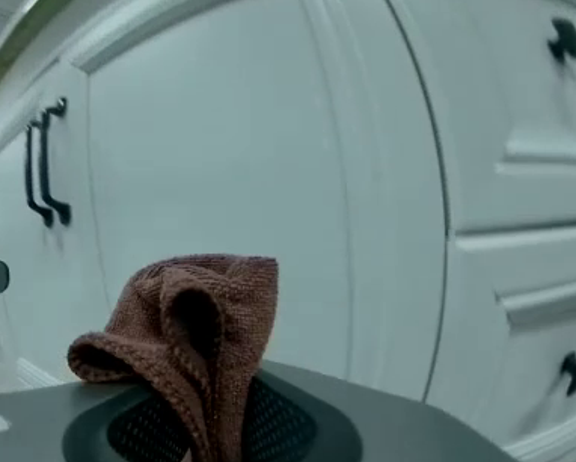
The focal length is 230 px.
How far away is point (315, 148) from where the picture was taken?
0.121 metres

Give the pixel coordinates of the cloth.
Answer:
(193,322)

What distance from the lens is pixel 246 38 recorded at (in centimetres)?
11.9

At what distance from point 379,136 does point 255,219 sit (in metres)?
0.079

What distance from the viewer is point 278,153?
124 millimetres

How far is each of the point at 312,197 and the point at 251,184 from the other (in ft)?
0.113

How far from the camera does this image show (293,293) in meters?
0.128

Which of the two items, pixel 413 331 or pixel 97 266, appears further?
pixel 97 266

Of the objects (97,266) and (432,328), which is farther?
(97,266)

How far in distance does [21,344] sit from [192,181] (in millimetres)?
403

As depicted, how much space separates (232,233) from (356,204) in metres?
0.069

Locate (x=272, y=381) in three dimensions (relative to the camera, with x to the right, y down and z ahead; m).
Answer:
(-0.003, 0.056, 0.076)

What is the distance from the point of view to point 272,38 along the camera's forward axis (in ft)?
0.387

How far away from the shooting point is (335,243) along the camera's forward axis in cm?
12.4

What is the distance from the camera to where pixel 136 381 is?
5.9 cm

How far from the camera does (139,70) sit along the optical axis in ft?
0.421

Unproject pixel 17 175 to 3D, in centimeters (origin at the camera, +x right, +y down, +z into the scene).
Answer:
(-32.4, -7.9, 15.4)

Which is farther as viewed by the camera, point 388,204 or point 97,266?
point 97,266
